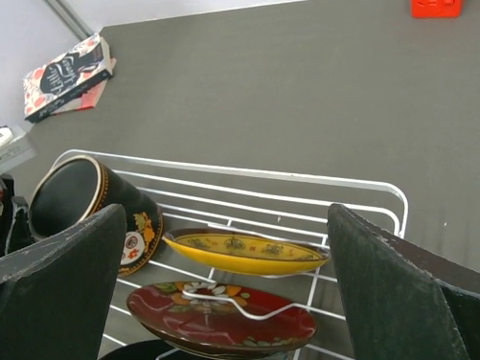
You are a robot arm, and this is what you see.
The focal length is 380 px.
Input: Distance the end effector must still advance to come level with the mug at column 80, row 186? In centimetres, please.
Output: approx. 14.8 centimetres
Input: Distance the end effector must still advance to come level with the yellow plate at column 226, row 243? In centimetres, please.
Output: approx. 8.4 centimetres
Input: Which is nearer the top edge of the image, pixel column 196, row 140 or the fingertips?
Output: pixel column 196, row 140
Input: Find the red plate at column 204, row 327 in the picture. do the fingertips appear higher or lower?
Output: higher
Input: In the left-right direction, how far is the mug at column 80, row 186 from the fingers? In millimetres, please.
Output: 155 millimetres to the left
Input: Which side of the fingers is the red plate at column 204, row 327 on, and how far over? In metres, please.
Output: 0.019 metres to the left
